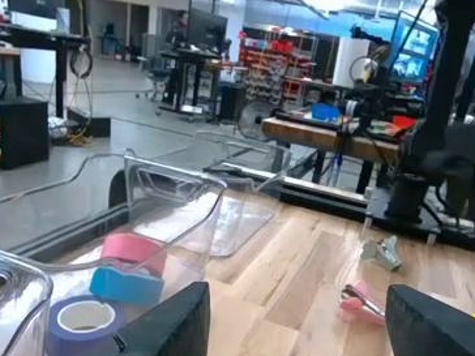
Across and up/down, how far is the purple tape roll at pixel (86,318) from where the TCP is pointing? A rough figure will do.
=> 15 cm to the left, 12 cm down.
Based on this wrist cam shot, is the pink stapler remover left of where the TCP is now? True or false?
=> False.
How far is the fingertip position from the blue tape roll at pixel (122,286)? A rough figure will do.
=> ~29 cm.
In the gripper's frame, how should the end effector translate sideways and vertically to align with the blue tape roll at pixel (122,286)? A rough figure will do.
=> 13 cm to the left, 11 cm down.
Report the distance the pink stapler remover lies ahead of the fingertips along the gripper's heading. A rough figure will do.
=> ~31 cm.
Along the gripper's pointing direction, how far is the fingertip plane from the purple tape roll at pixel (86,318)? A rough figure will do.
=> ~20 cm.
